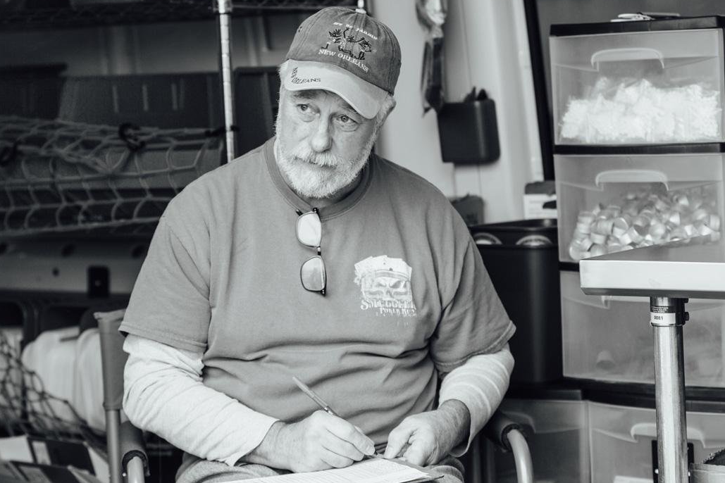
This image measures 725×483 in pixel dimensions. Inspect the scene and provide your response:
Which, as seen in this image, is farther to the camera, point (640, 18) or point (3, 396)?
point (3, 396)

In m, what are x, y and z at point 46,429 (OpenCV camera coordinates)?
(-0.93, 0.55, 3.63)

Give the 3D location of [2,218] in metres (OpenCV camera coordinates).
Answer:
(-1.07, -0.07, 3.66)

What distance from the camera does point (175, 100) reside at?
365 centimetres

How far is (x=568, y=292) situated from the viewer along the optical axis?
3.18m

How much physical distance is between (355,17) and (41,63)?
6.83ft

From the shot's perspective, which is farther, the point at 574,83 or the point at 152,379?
the point at 574,83

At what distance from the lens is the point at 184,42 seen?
4.09 metres

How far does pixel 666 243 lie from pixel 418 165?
161 centimetres

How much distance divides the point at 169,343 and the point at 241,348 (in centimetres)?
14

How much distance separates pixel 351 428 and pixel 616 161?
3.91 feet

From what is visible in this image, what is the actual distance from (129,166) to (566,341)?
1.28 meters

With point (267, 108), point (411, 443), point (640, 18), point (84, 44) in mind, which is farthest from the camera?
point (84, 44)

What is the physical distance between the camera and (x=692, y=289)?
6.09 feet

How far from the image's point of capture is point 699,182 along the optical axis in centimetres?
299

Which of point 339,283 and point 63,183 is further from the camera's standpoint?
point 63,183

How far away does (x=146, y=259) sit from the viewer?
98.2 inches

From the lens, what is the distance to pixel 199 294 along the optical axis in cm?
246

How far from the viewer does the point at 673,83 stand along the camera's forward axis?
3007 millimetres

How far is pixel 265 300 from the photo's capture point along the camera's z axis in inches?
96.9

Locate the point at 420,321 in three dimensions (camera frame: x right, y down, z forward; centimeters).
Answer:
(12, 16, 252)

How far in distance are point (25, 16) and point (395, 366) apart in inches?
69.3

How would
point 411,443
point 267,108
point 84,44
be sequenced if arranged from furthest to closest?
point 84,44 → point 267,108 → point 411,443
